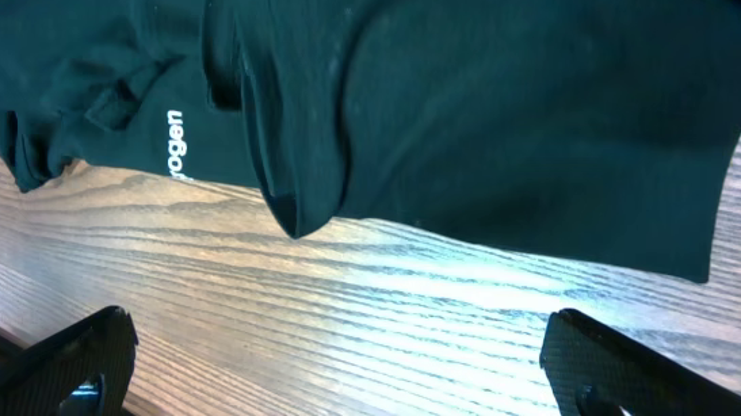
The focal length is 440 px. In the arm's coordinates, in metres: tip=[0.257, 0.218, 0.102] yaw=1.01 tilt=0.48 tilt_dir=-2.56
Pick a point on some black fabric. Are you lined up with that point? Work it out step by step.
Black fabric: pixel (485, 84)
Spot straight below the gripper: (447, 197)
Offset right in the picture ≈ 0.012 m
Offset up in the picture ≈ 0.049 m
Picture right, in the arm's axes = (cos(yaw), sin(yaw)) = (cos(1.01), sin(1.01)) = (0.532, 0.847)
Picture up, in the arm's axes = (-sin(yaw), cos(yaw)) = (-0.847, 0.532)
Move = offset right × picture right + offset up × picture up = 0.012 × (0.532, 0.847) + 0.049 × (-0.847, 0.532) = (-0.035, 0.036) m
Goal = tip + move = (0.257, 0.218) + (-0.035, 0.036) = (0.222, 0.254) m
Length of the move = √((-0.035)² + 0.036²) = 0.050 m
Lined up (within 0.02 m)? 0.050 ≥ 0.02, so no
